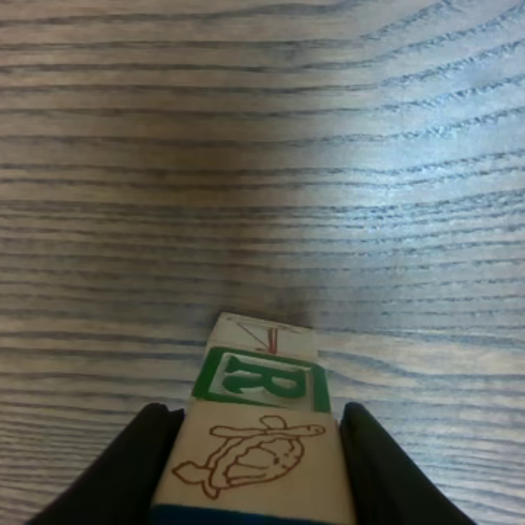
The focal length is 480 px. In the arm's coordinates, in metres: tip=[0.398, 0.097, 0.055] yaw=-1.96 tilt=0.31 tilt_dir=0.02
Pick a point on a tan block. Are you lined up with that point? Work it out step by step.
Tan block: at (255, 464)
Spot straight below the gripper: (237, 431)
Error right in the image ~ 0.005 m
Error up in the image ~ 0.004 m
Image right, in the arm's axes = (cos(yaw), sin(yaw)) = (cos(-1.96), sin(-1.96)) = (-0.379, -0.925)
Image up, in the arm's axes = (-sin(yaw), cos(yaw)) = (0.925, -0.379)
Move = error right * image right + error up * image up = 0.005 * (-0.379, -0.925) + 0.004 * (0.925, -0.379) = (0.002, -0.006) m
Goal = tip + move = (0.398, 0.097) + (0.002, -0.006) = (0.400, 0.091) m
Distance to move = sqrt(0.002**2 + (-0.006)**2) = 0.006 m
Lined up (within 0.02 m)? 0.006 < 0.02, so yes
